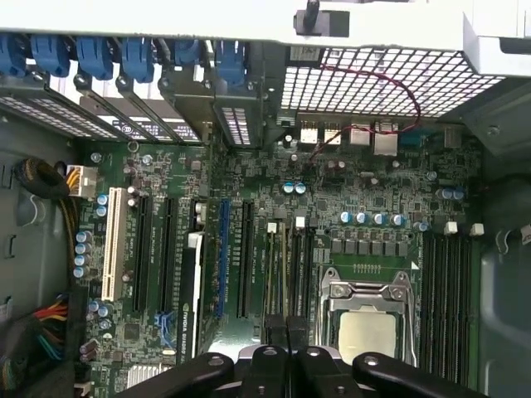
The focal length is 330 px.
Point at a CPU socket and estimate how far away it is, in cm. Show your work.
Location: (365, 318)
Edges: (317, 315), (413, 316)
Apparent span = √((413 − 317)² + (316 − 315)²) = 96 px
True span ≈ 7.5 cm
Depth = focal length × true span / apparent span = 330 × 7.5 / 96 = 25.8 cm
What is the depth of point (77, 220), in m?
0.257
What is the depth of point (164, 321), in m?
0.245
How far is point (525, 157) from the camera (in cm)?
21.3
